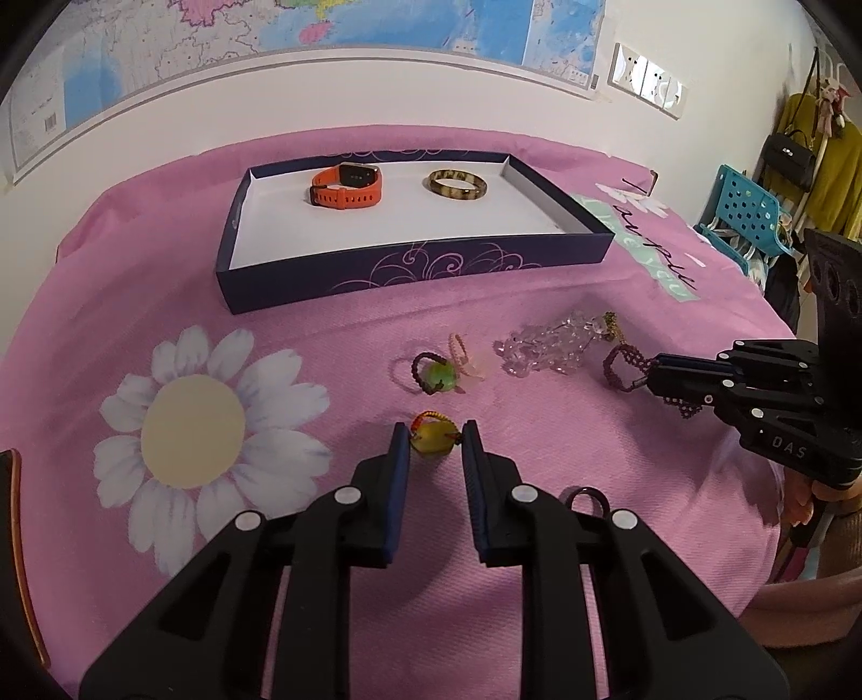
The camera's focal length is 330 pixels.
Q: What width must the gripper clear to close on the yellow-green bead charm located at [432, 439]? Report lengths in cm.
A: Looks like 1.9cm.
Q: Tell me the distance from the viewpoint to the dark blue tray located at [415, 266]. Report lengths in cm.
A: I'd estimate 20.3cm.
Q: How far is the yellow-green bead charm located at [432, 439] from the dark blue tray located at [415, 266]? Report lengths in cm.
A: roughly 11.7cm
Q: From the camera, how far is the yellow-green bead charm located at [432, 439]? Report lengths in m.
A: 0.124m or so.
